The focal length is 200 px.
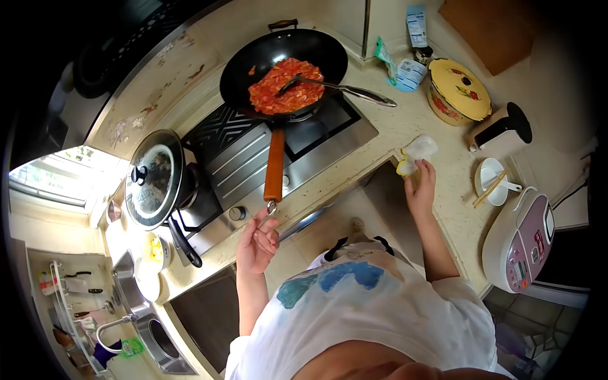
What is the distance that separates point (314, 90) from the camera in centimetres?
47.9

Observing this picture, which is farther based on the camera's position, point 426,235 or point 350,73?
point 350,73

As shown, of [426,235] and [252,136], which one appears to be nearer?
[426,235]

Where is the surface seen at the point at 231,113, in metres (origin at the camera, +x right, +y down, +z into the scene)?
(-0.258, -0.285, 0.595)

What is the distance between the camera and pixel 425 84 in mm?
515

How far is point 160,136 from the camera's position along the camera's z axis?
1.530 ft

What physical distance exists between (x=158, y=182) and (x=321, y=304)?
525 mm

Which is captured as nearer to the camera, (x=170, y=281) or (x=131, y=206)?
(x=131, y=206)

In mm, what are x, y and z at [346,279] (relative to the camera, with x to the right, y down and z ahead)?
(61, 127, 276)

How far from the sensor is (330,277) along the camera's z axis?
0.971 feet

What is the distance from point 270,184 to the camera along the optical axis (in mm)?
321

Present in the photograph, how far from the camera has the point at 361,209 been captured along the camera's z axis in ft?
4.40

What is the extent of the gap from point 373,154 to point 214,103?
2.015ft

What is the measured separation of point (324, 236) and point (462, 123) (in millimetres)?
1031

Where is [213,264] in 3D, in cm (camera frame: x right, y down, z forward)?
(-29.6, 21.8, 54.4)

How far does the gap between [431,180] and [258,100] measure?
503 millimetres

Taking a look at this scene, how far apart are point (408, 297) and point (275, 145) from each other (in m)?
0.33

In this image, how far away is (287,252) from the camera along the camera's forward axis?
1.19 m

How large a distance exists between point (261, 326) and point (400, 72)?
0.83m

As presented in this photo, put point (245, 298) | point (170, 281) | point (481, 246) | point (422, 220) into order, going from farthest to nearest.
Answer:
1. point (170, 281)
2. point (481, 246)
3. point (422, 220)
4. point (245, 298)

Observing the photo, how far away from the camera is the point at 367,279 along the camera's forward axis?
25.5 centimetres

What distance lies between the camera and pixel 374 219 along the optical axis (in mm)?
1320

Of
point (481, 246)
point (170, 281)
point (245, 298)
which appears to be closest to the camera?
point (245, 298)
